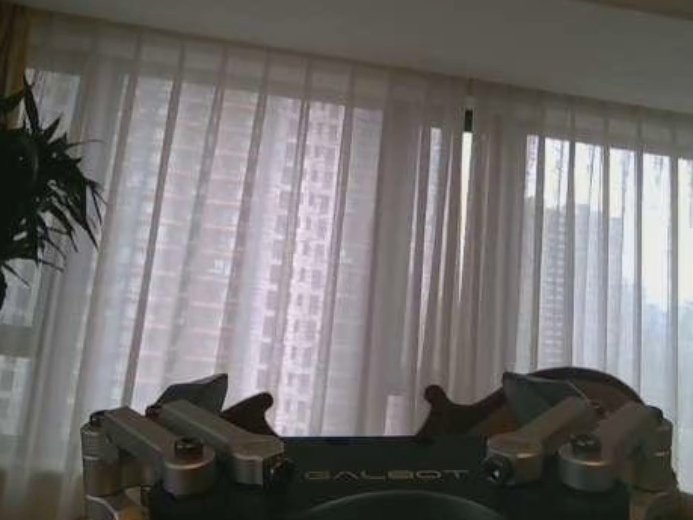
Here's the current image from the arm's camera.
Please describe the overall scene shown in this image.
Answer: The photograph shows a room with wide windows covered by translucent curtains, through which tall buildings are visible outside. A leafy plant stands at the left edge, and a pale ceiling extends across the top. In the foreground is a dark and metallic robotic gripper bearing the lettering "GALBOT".
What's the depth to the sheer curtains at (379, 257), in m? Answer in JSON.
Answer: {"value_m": 2.6}
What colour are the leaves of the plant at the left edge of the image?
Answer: Dark green
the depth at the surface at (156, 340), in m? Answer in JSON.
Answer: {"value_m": 2.4}
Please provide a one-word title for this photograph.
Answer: Curtains
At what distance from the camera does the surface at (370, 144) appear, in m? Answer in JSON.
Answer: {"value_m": 2.7}
